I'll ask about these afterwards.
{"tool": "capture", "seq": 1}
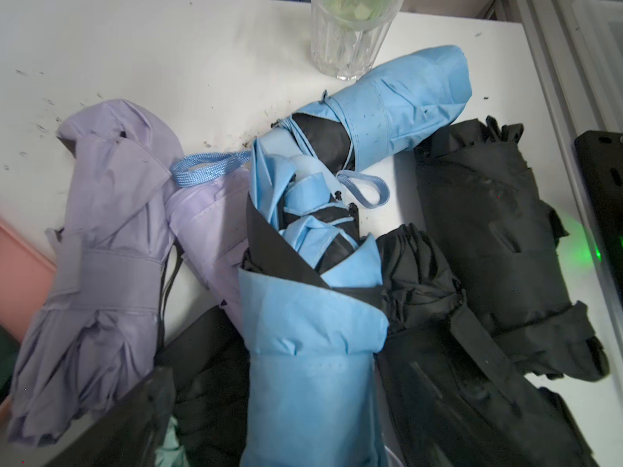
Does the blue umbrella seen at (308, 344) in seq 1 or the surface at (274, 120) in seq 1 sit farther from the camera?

the surface at (274, 120) in seq 1

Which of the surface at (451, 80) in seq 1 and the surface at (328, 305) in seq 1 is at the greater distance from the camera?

the surface at (451, 80) in seq 1

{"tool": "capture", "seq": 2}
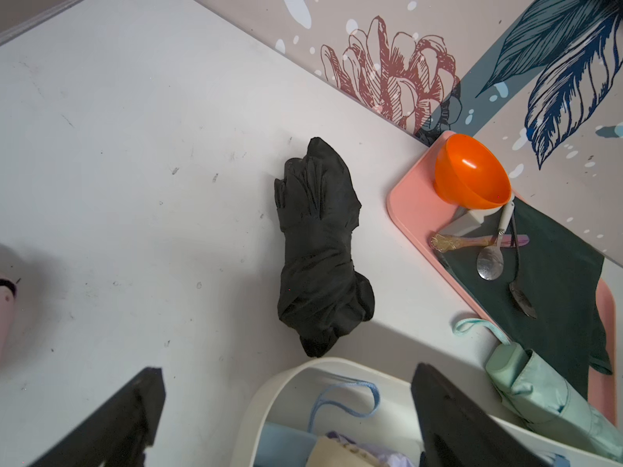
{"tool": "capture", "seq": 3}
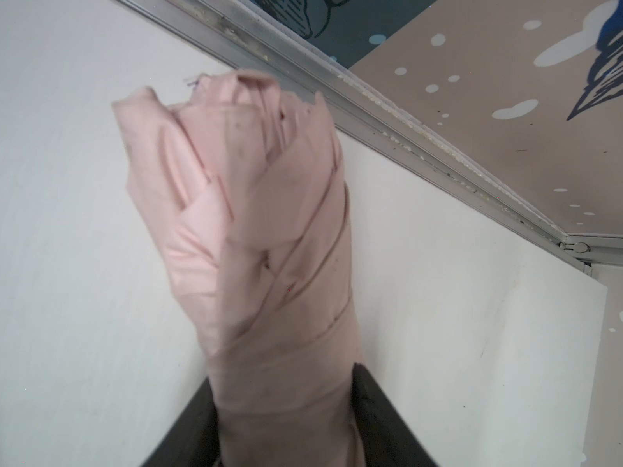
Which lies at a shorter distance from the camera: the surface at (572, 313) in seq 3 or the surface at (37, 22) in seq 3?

the surface at (37, 22) in seq 3

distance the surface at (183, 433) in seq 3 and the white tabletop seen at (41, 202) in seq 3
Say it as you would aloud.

eight centimetres

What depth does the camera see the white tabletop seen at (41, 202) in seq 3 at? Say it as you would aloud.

eight centimetres

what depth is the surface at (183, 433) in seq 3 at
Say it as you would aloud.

six centimetres

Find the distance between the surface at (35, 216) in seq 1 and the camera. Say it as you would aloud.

nineteen centimetres

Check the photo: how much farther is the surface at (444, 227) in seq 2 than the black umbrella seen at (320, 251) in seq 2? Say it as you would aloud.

sixteen centimetres

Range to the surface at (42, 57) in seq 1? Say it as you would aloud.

twenty-four centimetres

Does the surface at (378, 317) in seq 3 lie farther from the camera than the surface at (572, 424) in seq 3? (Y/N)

N

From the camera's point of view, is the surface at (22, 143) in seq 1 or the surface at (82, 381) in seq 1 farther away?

the surface at (22, 143) in seq 1

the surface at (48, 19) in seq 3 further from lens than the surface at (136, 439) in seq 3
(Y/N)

N

